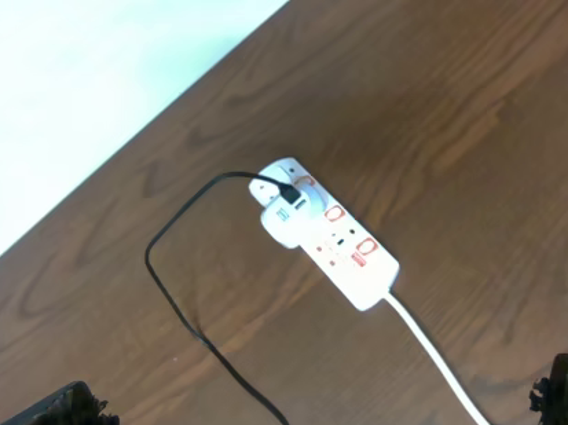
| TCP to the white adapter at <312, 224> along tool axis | 0.38 meters |
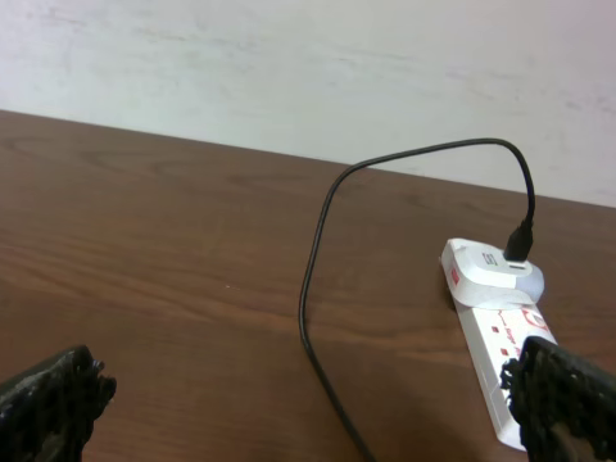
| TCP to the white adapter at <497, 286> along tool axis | 0.21 meters |
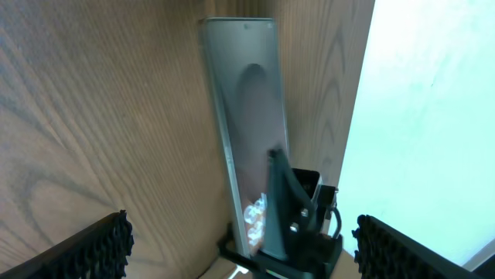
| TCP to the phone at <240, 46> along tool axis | 0.09 meters |
